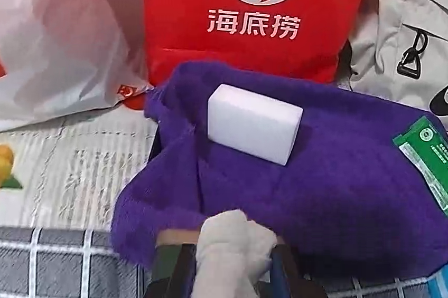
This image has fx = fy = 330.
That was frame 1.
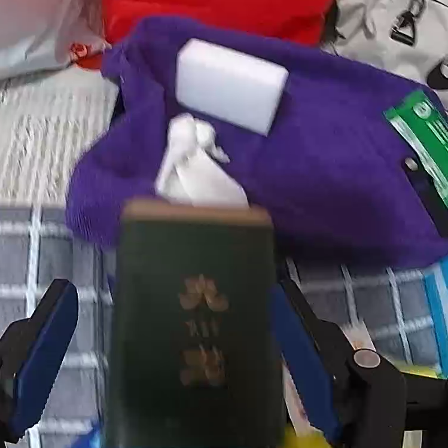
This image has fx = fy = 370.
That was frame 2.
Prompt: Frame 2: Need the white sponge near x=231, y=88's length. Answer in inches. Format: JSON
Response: {"estimate_in": 3.3}

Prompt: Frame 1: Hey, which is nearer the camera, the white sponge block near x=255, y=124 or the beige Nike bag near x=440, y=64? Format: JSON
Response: {"estimate": "white sponge block"}

